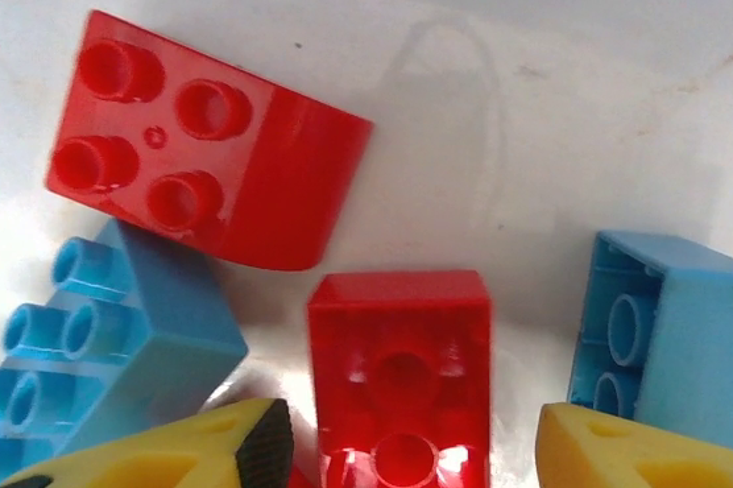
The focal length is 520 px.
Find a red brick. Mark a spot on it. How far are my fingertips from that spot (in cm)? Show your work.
Where the fingertips would meet: at (417, 425), depth: about 9.4 cm
Red brick: at (402, 410), depth: about 9.4 cm
Forward = object depth - fingertip depth = 9.4 - 9.4 = 0.0 cm
Right of the fingertips: about -0.3 cm
Down from the fingertips: about -0.3 cm
Total distance = sqrt(forward^2 + right^2 + down^2) = sqrt(0.0^2 + (-0.3)^2 + (-0.3)^2) = 0.4 cm
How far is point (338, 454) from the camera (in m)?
0.095
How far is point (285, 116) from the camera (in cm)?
8.6
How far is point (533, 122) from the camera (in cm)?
10.3
